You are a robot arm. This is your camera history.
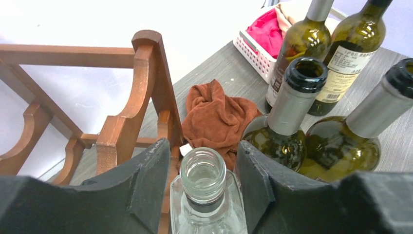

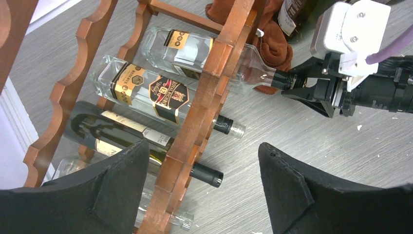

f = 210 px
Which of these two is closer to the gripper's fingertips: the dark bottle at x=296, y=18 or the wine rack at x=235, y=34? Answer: wine rack
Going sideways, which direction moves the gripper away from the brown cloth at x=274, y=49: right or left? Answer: left
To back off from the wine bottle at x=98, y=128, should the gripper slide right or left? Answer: right
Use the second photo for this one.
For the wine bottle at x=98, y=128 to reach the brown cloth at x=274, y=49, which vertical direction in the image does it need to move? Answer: up
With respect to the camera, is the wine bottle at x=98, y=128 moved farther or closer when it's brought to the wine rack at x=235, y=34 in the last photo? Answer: closer
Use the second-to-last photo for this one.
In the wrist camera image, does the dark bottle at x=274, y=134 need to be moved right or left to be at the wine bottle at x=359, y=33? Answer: right
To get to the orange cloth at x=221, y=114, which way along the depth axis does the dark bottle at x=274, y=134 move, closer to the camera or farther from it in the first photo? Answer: farther
